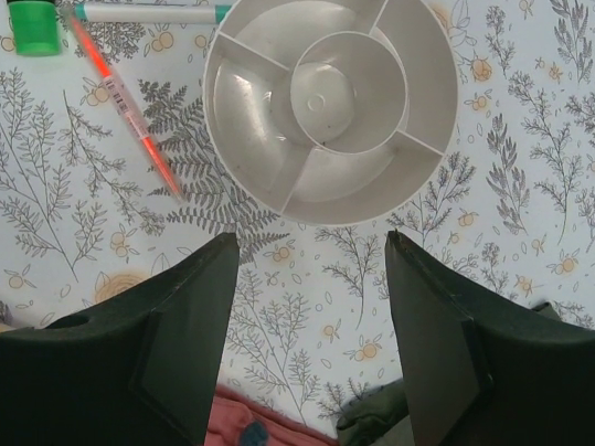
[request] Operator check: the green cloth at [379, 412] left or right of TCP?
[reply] Right
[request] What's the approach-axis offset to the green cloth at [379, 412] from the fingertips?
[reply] ~0.7 cm
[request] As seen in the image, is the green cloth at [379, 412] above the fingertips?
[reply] No
